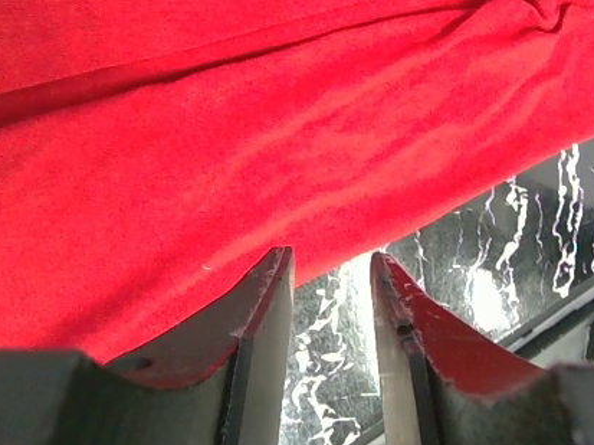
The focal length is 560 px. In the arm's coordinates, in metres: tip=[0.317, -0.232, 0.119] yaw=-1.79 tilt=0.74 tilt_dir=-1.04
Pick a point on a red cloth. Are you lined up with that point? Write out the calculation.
Red cloth: at (168, 58)
Going straight down, the gripper lands at: (195, 156)
Error right in the image ≈ -0.006 m
Error up in the image ≈ 0.040 m
Image right, in the arm's axes = (cos(yaw), sin(yaw)) = (cos(-1.79), sin(-1.79)) = (-0.217, -0.976)
Image up, in the arm's axes = (-sin(yaw), cos(yaw)) = (0.976, -0.217)
Move = error right · image right + error up · image up = -0.006 · (-0.217, -0.976) + 0.040 · (0.976, -0.217) = (0.040, -0.003) m
Goal = tip + move = (0.317, -0.232) + (0.040, -0.003) = (0.357, -0.235) m
Length of the move = √(0.040² + (-0.003)²) = 0.040 m
Lined up (within 0.02 m)? 0.040 ≥ 0.02, so no
